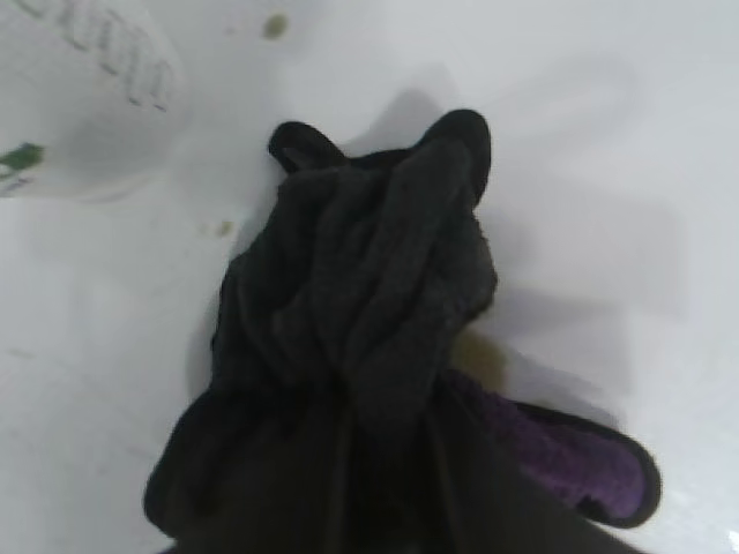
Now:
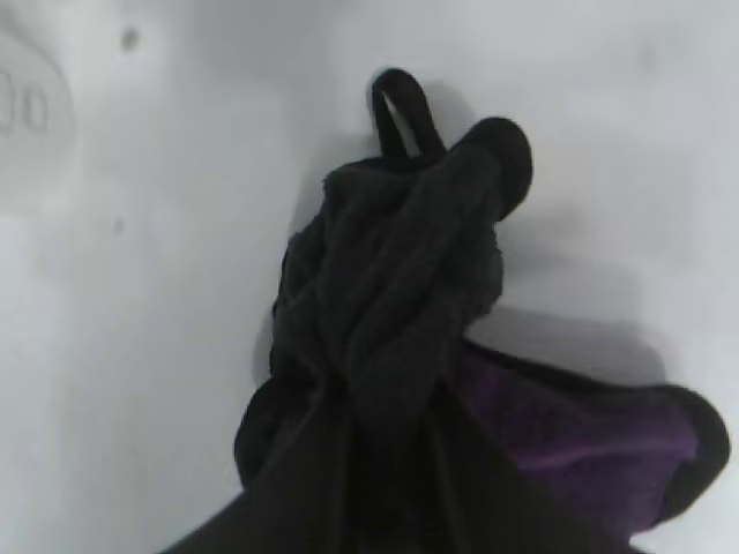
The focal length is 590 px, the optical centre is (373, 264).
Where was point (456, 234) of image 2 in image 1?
moved
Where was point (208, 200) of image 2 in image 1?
hidden
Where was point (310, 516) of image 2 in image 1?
on the gripper
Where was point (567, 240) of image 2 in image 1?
out of view
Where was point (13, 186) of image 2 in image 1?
[96, 155]
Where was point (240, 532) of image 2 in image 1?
on the gripper
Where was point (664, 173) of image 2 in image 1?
out of view
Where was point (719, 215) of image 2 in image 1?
out of view
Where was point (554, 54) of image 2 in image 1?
out of view
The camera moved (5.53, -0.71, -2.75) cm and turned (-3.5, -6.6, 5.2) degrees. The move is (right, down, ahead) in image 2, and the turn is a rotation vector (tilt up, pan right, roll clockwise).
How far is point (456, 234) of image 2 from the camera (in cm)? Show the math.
Match in image 1: it moved, so can't triangulate
Depth ≈ 11.8 cm
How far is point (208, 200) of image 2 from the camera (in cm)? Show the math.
Match in image 1: hidden, so can't triangulate
Depth ≈ 18.4 cm
